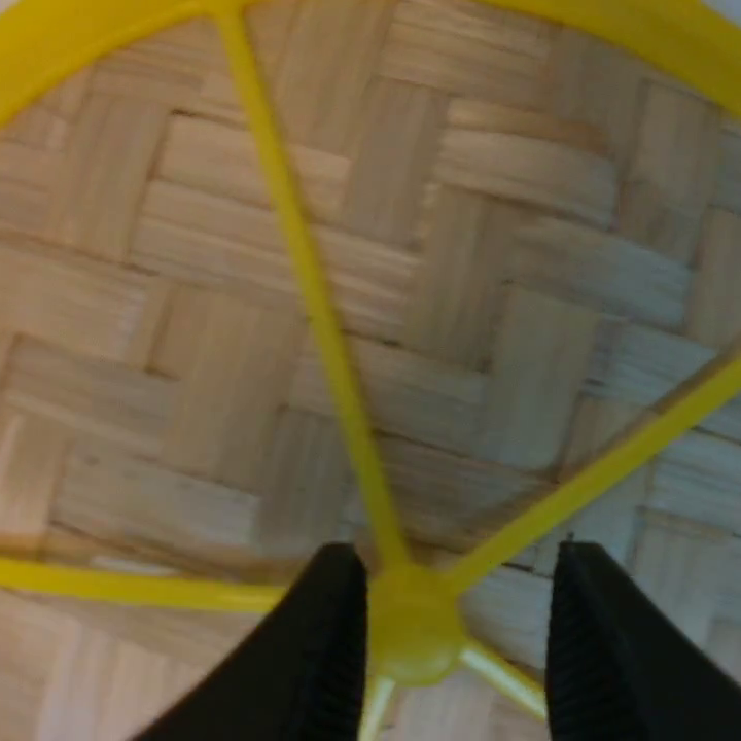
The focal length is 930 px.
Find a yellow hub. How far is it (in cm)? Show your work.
Position in the image: (417, 626)
Edge pixels: (418, 566), (418, 684)
Apparent span = 684 - 566 = 118 px
Real span ≈ 2.0 cm
Distance = focal length · real span / apparent span = 930 · 2.0 / 118 = 15.8 cm
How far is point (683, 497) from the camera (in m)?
0.159
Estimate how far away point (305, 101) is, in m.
0.151
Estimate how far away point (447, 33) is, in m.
0.151
